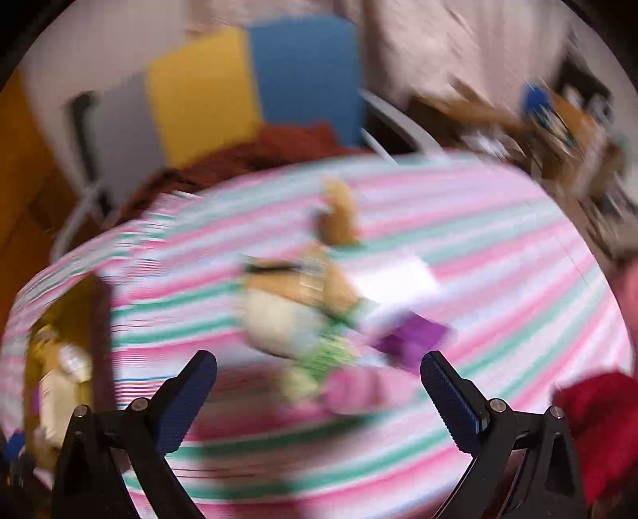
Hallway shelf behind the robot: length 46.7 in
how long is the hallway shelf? The hallway shelf is 46.7 in long.
Okay, how far behind pixel column 443, row 460 does the white card at column 395, row 288 sit in centimeters? Just the number. 8.6
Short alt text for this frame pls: Blurry gripper view of a cluttered striped tablecloth
Is it the purple packet at column 415, row 339 or pixel column 128, row 196 that's farther from the camera? pixel column 128, row 196
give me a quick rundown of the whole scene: A round table with a striped cloth holds a pile of small mixed items in the middle and an open container of things on the left. A chair with grey, yellow and blue panels stands behind it, and there's clutter in the back right. The image is blurred, and the two dark gripper jaws show at the bottom.
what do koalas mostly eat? Koalas mostly eat eucalyptus leaves.
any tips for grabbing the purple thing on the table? Close the jaws gently around it from above and avoid bumping the items packed in beside it.
